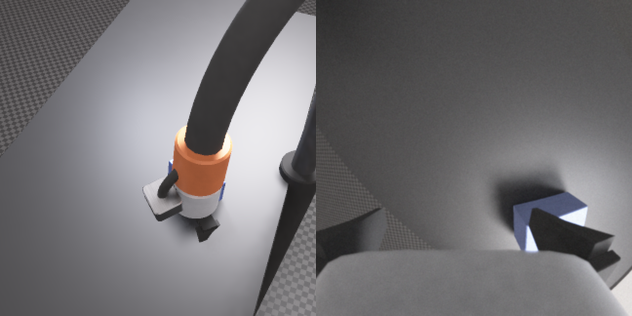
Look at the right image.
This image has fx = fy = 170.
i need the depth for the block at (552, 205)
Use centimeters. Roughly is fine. The camera is 22 cm from the block at (552, 205).
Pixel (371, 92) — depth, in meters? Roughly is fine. Estimated at 0.19 m.
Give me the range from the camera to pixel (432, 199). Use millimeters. 229 mm, roughly.
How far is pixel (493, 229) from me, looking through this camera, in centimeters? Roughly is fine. Around 25 cm.
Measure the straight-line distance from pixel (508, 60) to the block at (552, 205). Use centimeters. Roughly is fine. That's roughly 22 cm.
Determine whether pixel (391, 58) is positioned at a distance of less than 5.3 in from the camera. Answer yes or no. no
